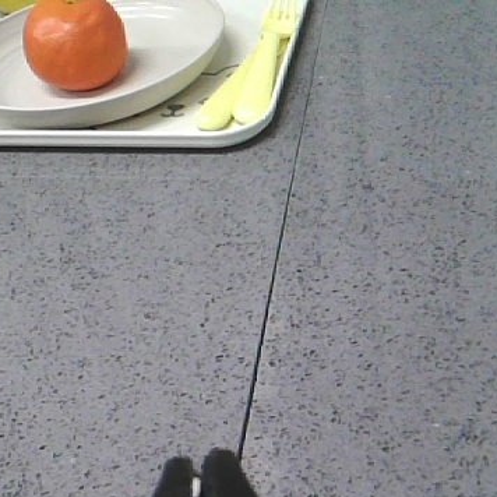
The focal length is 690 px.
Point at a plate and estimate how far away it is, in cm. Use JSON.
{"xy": [175, 35], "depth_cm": 55.5}
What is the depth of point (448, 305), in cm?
31.2
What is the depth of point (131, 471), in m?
0.274
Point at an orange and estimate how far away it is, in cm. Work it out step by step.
Location: (76, 38)
Endpoints: (24, 45), (126, 45)
Size in pixels = 126 - 24 = 102 px
Real size: about 6.9 cm
Depth = focal length * real size / size in pixels = 690 * 6.9 / 102 = 46.7 cm
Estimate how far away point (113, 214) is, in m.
0.399
